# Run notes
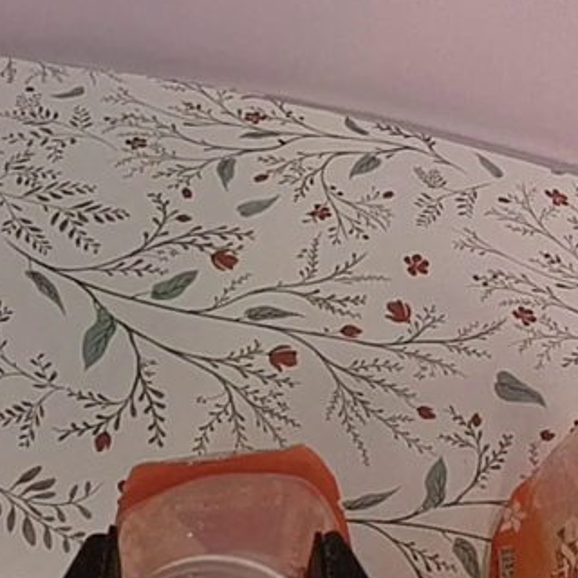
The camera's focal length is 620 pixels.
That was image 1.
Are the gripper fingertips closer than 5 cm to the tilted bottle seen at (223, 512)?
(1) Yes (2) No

(1)

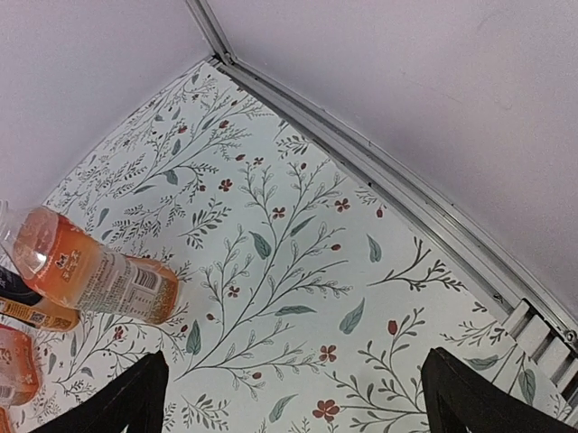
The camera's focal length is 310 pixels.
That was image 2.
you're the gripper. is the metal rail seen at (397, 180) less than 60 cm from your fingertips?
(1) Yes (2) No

(1)

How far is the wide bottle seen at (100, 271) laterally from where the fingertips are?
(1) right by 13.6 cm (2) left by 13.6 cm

(2)

